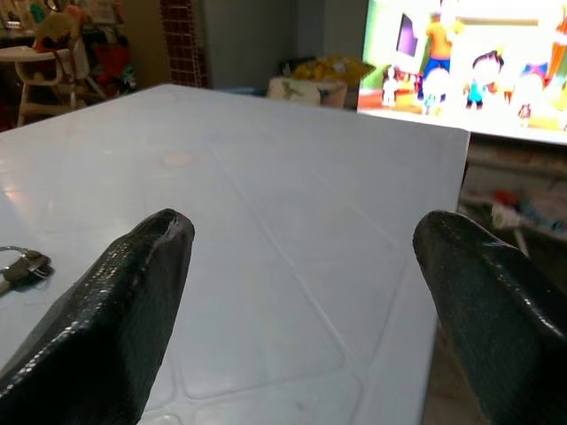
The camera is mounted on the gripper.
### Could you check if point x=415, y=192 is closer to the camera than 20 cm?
No

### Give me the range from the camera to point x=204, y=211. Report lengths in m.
0.426 m

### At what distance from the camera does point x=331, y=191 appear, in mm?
468 mm

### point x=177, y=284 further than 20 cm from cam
No

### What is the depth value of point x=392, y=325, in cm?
27.6 cm

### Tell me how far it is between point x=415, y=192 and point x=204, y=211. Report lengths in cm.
26.9 cm

